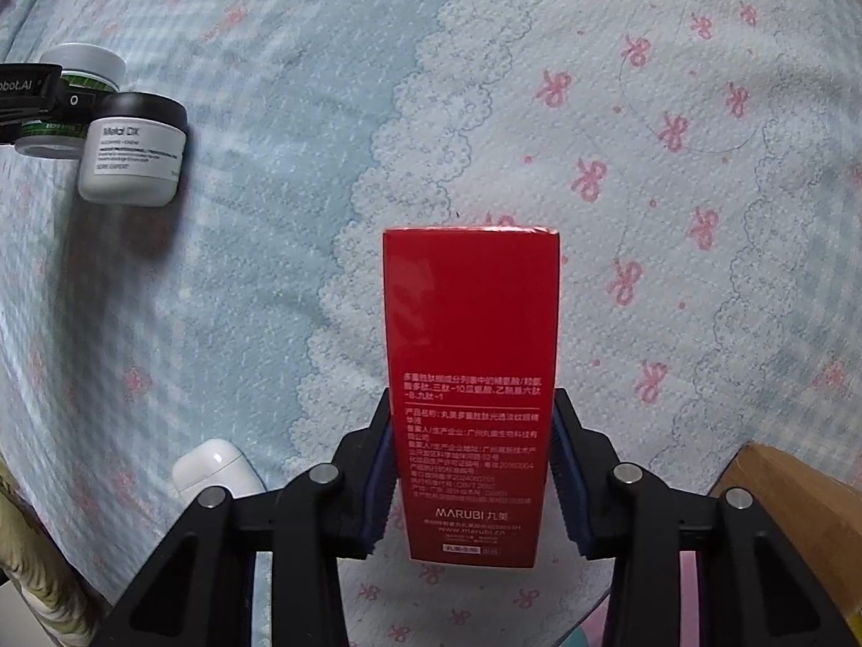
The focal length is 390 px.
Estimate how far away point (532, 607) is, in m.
0.139
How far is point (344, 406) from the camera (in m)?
0.137
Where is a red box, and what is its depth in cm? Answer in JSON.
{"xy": [469, 296], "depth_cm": 8.4}
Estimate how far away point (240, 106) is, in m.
0.130
